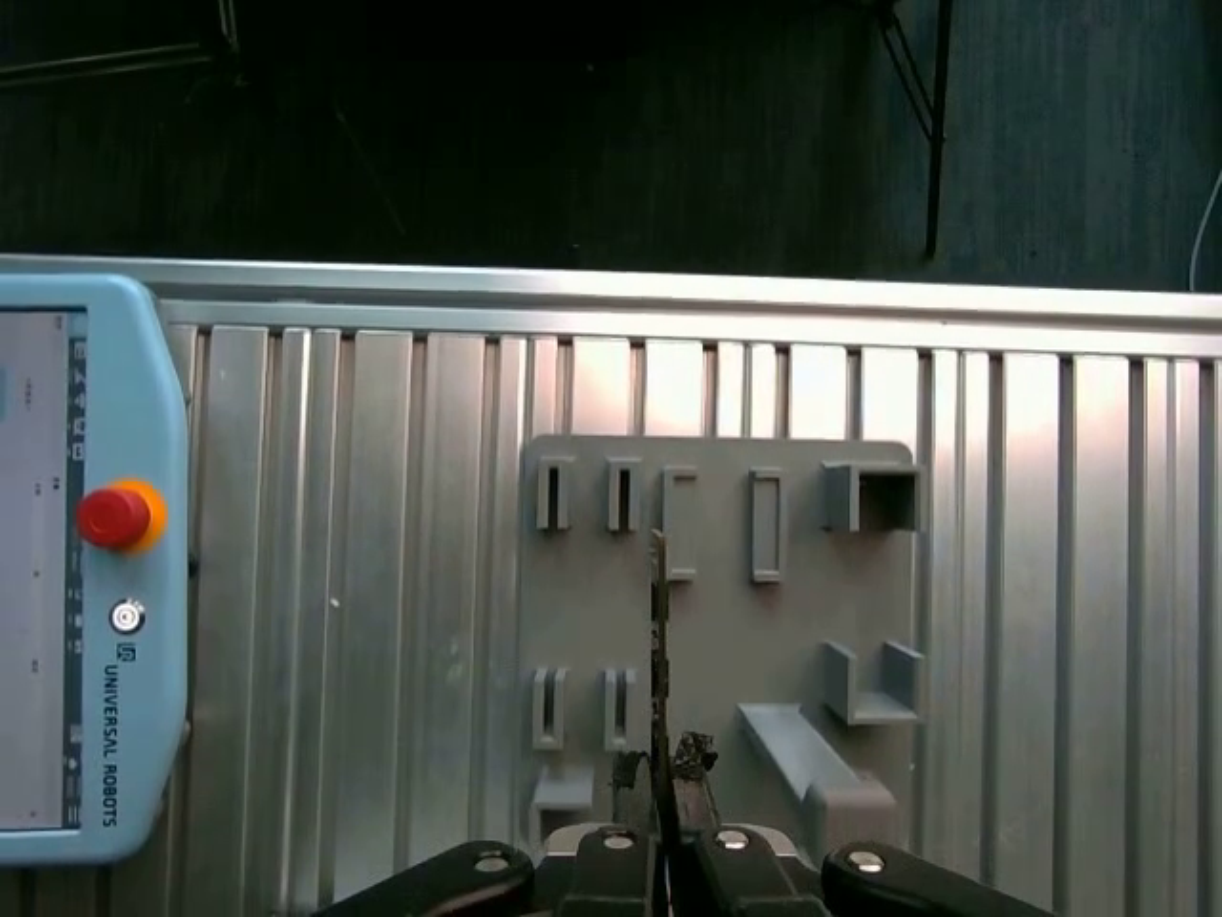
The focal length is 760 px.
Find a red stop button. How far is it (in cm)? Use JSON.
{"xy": [111, 514], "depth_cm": 35.3}
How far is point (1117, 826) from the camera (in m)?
0.406
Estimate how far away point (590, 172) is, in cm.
124.6
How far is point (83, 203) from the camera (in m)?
1.233
